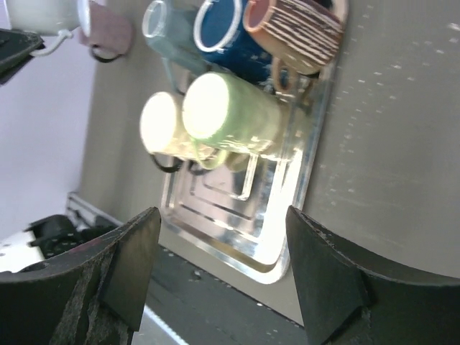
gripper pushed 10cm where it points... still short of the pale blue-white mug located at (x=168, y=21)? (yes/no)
yes
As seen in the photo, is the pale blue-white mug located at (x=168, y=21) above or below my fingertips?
above
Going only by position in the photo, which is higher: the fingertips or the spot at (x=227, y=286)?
the fingertips
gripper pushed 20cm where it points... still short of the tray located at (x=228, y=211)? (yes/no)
no
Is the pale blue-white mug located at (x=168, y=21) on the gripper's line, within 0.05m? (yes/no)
no
